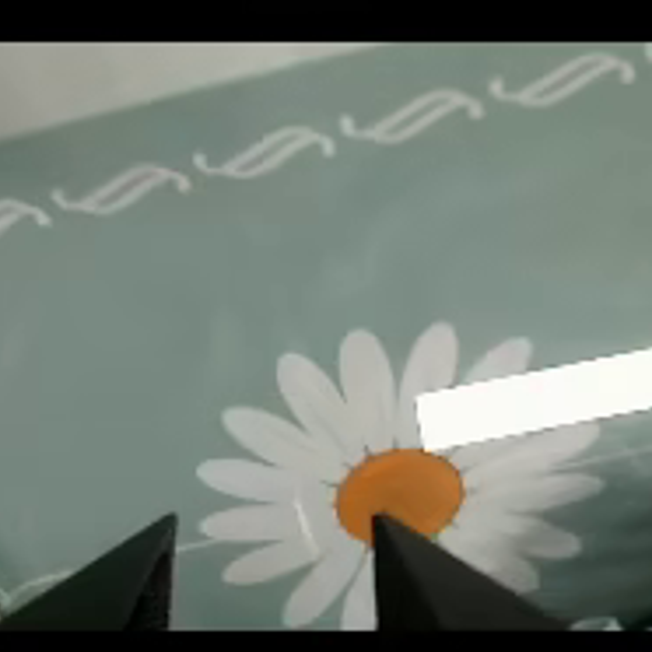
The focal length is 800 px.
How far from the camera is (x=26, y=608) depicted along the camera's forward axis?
0.436 ft

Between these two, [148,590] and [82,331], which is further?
[82,331]

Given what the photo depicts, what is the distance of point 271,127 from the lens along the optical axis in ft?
0.711

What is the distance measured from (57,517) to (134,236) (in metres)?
0.102

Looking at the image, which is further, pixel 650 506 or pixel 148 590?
pixel 650 506

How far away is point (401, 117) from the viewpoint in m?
0.221

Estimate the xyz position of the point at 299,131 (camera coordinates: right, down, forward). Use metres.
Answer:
(-0.007, -0.052, 0.218)

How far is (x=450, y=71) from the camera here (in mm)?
218

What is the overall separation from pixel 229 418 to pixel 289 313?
4.1 cm

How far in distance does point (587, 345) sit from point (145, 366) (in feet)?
0.454

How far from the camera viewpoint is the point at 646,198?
0.242 metres

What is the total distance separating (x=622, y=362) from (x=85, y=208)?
0.172 meters

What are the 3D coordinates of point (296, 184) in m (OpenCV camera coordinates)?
(-0.008, -0.039, 0.224)

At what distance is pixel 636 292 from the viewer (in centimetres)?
25.5

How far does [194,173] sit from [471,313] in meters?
0.093

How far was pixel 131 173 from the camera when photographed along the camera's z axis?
216 millimetres

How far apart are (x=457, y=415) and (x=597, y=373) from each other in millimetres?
46

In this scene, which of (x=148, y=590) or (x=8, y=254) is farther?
(x=8, y=254)

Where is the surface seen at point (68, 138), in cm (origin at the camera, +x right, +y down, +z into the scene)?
(-6.7, -4.9, 21.0)

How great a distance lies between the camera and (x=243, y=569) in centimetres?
28.1

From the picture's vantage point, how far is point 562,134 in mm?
230
